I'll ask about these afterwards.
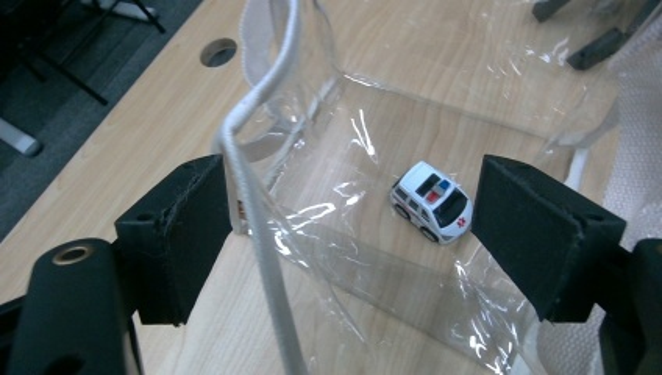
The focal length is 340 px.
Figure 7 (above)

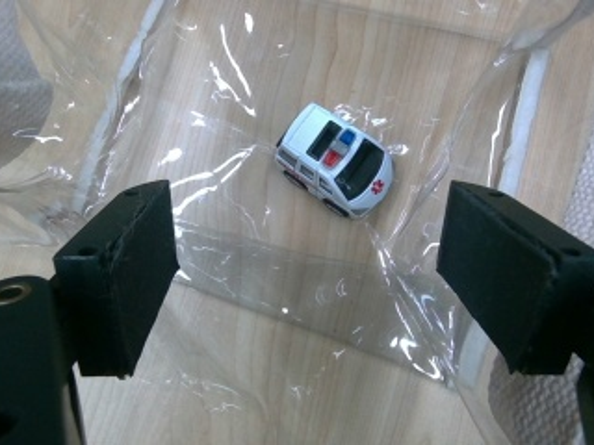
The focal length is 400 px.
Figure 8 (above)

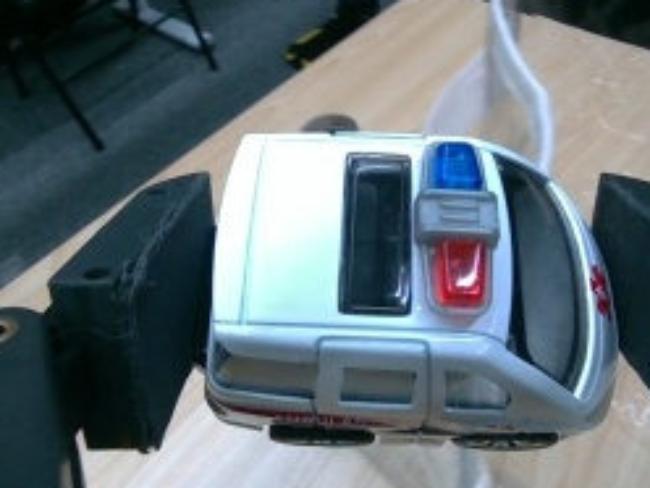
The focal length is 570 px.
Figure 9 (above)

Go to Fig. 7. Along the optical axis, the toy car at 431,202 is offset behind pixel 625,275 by 18.2 cm.
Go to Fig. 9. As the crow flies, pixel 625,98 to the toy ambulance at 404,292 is 45.8 cm.
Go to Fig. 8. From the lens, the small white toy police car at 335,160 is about 19.9 cm away.
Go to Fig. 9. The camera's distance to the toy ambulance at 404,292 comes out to 8.0 cm.
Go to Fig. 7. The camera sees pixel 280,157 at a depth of 33.4 cm.
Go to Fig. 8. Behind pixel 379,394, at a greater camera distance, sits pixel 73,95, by 4.3 cm.
